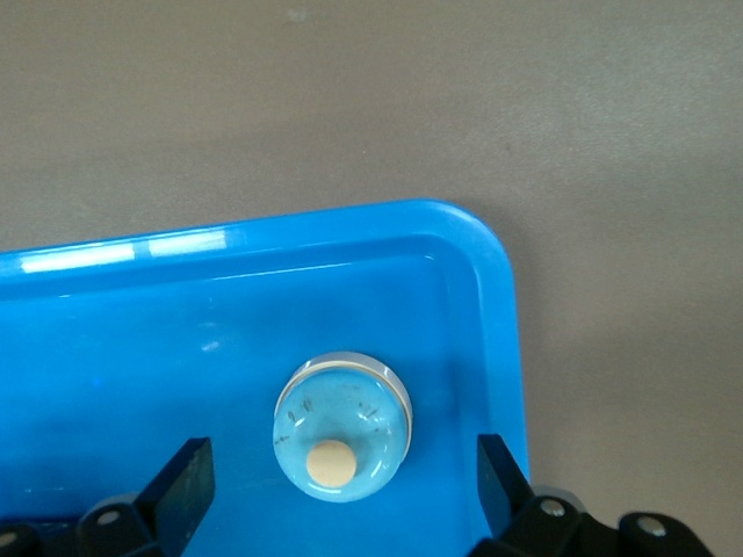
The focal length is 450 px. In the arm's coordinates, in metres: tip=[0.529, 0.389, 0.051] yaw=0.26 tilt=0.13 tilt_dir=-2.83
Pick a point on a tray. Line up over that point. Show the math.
Tray: at (145, 342)
Where the gripper would land: (352, 423)
Error right in the picture ≈ -0.110 m
Error up in the picture ≈ 0.022 m
Picture right, in the arm's axes = (cos(yaw), sin(yaw)) = (cos(0.26), sin(0.26)) = (0.966, 0.257)
Picture up, in the arm's axes = (-sin(yaw), cos(yaw)) = (-0.257, 0.966)
Move = error right × picture right + error up × picture up = -0.110 × (0.966, 0.257) + 0.022 × (-0.257, 0.966) = (-0.112, -0.007) m
Target = tip + move = (0.529, 0.389) + (-0.112, -0.007) = (0.417, 0.382) m
Length of the move = √((-0.112)² + (-0.007)²) = 0.112 m
Lined up before moving (within 0.02 m)? 0.112 ≥ 0.02, so no
